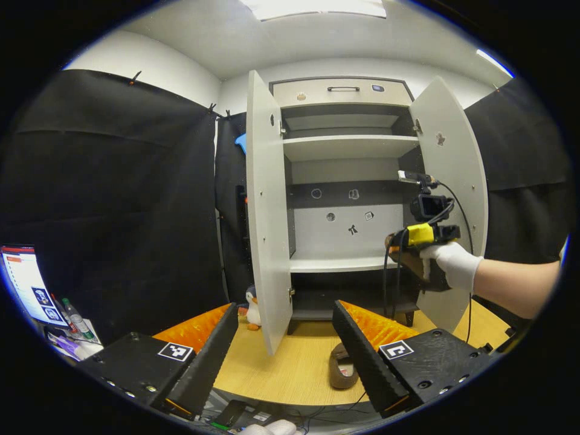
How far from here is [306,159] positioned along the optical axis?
0.81m

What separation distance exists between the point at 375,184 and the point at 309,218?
0.35 meters

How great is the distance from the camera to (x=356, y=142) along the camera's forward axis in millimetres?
582

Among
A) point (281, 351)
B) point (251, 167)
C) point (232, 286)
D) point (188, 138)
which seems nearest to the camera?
point (251, 167)

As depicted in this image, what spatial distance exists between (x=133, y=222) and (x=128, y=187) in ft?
0.57

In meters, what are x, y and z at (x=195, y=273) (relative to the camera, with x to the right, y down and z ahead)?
(-0.548, 0.368, 0.983)

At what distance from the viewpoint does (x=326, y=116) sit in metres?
0.66

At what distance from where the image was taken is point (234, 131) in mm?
1164

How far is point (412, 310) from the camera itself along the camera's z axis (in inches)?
19.49

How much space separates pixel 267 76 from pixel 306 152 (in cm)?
163.7

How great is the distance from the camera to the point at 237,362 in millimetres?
427

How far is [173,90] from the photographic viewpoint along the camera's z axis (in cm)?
101.2

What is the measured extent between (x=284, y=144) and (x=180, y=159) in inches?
25.69

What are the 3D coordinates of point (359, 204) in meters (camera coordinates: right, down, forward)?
(0.310, -0.067, 0.824)

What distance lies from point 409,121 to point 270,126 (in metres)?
0.52

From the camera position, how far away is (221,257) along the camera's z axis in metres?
1.21

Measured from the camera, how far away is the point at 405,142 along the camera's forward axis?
547mm

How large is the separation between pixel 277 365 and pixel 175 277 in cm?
71.9

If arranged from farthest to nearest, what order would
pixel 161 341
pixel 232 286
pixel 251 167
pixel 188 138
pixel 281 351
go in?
pixel 232 286, pixel 188 138, pixel 281 351, pixel 251 167, pixel 161 341

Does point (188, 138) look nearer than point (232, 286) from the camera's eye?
Yes

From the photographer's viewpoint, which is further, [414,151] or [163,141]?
[163,141]

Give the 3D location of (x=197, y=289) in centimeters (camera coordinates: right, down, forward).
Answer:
(-54.6, 48.6, 98.1)

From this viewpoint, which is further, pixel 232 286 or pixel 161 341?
pixel 232 286
